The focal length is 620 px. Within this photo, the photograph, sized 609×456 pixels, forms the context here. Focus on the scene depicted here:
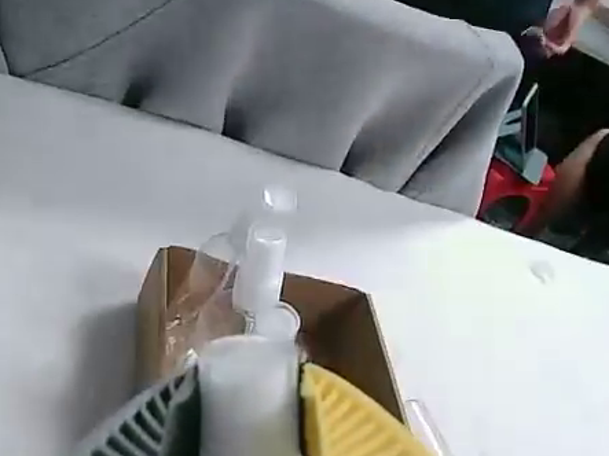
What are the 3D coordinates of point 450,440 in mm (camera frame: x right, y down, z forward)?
(99, 145, 424)

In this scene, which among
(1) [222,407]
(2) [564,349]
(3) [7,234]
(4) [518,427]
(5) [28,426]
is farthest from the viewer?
(2) [564,349]

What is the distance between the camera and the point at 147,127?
523mm

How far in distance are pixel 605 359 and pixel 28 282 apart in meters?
0.50

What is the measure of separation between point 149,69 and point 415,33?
0.730 ft

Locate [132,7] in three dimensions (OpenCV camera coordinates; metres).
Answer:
(-0.128, -0.164, 0.463)

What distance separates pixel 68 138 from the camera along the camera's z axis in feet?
1.53

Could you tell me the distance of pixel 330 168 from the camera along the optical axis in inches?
23.79

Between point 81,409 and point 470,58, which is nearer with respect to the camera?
point 81,409

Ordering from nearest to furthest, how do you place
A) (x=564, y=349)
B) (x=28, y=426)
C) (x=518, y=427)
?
(x=28, y=426) < (x=518, y=427) < (x=564, y=349)

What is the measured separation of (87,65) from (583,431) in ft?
1.59

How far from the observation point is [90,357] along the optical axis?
344 mm

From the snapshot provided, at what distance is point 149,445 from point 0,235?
1.072 ft

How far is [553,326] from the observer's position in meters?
0.58

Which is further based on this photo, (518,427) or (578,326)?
(578,326)

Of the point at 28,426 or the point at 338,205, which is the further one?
the point at 338,205

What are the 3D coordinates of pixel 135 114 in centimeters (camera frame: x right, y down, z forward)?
(-14.4, -9.7, 52.7)

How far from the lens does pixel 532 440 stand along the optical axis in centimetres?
46.2

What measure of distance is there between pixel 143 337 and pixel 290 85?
271 millimetres

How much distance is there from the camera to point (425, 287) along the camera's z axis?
21.18 inches

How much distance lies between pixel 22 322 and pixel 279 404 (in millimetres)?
271

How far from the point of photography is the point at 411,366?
459 millimetres

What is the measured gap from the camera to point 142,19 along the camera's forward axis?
0.47 m
